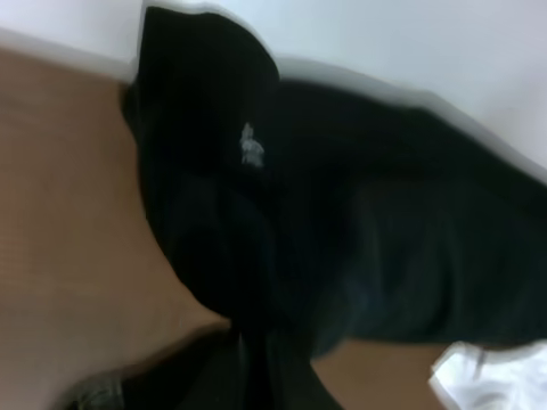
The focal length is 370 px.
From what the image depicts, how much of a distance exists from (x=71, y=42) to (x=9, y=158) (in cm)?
18.5

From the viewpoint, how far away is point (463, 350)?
650 millimetres

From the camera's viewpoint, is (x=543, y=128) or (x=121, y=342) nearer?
(x=121, y=342)

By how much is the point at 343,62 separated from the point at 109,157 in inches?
14.16

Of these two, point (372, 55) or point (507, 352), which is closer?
point (372, 55)

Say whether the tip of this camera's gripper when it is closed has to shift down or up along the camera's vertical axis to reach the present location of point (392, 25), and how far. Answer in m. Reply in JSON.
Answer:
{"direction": "up", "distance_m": 0.259}

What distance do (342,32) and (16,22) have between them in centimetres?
43.7

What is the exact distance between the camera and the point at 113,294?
467 mm

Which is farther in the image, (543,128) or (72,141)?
(543,128)

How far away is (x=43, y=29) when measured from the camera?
1.607 ft

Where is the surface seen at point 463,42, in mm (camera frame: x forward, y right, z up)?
(490, 247, 212)

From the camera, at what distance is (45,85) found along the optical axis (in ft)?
1.691

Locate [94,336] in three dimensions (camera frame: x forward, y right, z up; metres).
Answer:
(0.444, -0.222, -0.162)

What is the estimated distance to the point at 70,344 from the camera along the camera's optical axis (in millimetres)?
431

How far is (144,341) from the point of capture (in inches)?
18.28

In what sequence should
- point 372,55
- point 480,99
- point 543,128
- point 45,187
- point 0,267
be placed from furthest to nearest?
point 543,128 → point 480,99 → point 372,55 → point 45,187 → point 0,267

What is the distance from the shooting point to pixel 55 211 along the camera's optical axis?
18.52 inches

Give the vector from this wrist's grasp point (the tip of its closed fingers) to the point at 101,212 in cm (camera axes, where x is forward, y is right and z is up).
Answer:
(39.8, -22.9, 2.4)

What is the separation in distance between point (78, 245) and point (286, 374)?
480 millimetres

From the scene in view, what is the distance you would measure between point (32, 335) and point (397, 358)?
0.522 metres

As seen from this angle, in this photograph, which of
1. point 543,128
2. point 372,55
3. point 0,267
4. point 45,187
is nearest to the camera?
point 0,267

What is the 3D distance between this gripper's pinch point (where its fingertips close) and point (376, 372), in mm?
558

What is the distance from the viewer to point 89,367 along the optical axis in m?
0.432

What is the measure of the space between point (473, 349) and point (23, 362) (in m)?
0.689

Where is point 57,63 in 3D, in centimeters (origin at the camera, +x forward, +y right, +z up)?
(53.2, -32.1, 21.0)

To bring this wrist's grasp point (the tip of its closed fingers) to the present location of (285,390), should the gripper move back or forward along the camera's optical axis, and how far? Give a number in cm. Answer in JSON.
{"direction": "back", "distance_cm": 3.6}

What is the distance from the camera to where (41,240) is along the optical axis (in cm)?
45.4
